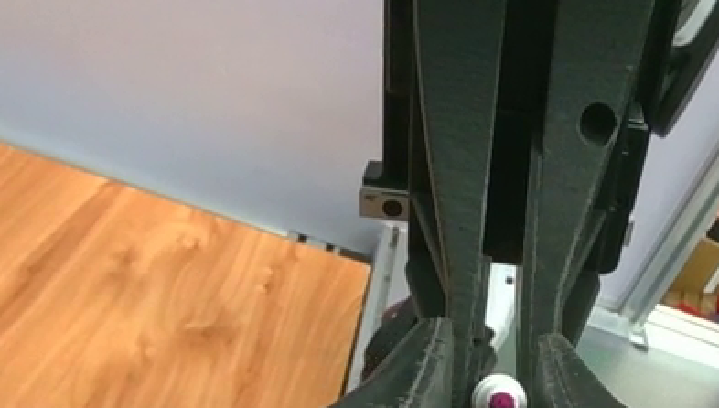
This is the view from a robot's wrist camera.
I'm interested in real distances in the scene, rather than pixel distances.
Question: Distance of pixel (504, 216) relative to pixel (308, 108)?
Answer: Somewhere around 64.5 cm.

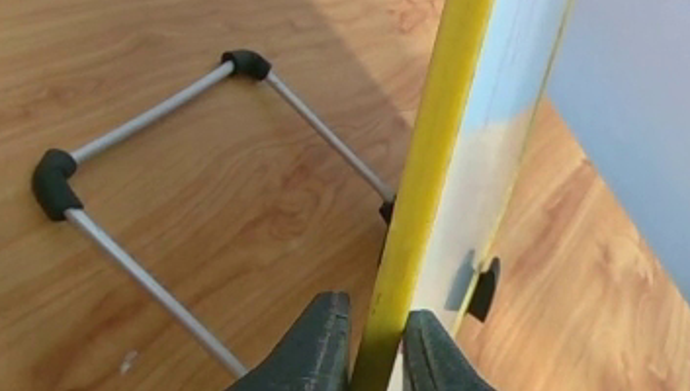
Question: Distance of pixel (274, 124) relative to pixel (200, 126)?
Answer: Somewhere around 4.8 cm.

